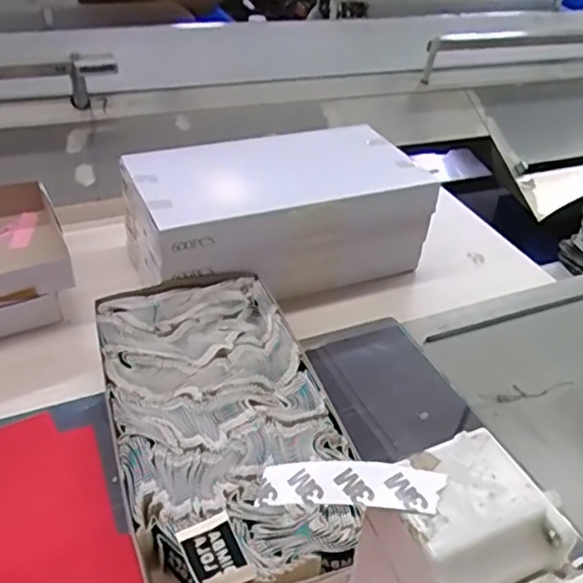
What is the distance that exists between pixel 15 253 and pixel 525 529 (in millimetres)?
595

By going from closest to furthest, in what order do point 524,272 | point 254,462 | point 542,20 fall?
point 254,462
point 524,272
point 542,20

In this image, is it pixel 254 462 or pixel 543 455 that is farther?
pixel 543 455

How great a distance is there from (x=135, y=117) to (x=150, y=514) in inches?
34.36

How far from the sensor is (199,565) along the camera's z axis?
1.265 ft

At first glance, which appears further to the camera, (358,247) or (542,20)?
(542,20)

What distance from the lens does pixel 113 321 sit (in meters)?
0.555

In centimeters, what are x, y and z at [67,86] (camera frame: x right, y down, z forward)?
(-40.3, -36.9, 111.6)

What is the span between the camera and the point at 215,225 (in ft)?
1.898

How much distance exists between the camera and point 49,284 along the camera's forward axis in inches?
23.45

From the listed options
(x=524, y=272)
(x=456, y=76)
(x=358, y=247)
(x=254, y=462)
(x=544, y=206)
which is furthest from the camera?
(x=456, y=76)

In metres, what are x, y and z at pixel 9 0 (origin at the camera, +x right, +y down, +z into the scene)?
(-0.628, -0.647, 1.380)

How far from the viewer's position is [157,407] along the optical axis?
1.578 feet

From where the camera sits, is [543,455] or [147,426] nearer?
[147,426]

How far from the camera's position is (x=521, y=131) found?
140.0 cm

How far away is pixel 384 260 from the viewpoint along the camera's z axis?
70.2 centimetres

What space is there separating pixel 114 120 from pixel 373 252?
2.107 ft

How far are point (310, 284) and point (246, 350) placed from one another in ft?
0.567

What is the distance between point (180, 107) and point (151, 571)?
3.168 feet

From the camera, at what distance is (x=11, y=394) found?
54.7cm

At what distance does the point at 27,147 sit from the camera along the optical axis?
3.479 feet

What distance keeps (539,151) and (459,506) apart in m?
1.348

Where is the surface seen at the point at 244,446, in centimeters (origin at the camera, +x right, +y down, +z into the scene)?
(-3.5, 11.4, 45.8)
